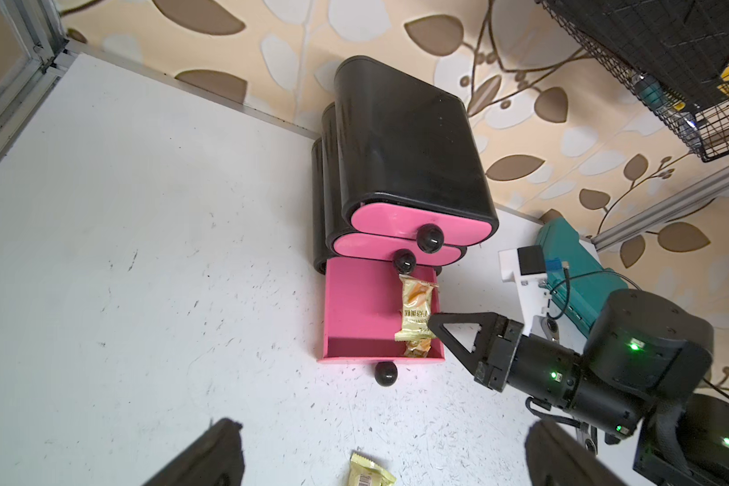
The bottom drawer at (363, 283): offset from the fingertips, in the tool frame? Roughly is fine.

Left 4 cm, down 13 cm, forward 31 cm

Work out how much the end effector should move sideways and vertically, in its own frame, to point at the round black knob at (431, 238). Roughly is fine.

Right 5 cm, down 4 cm

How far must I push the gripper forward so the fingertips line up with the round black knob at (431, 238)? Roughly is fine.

24 cm

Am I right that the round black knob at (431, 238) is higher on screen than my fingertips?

Yes

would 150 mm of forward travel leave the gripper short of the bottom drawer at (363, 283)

Yes

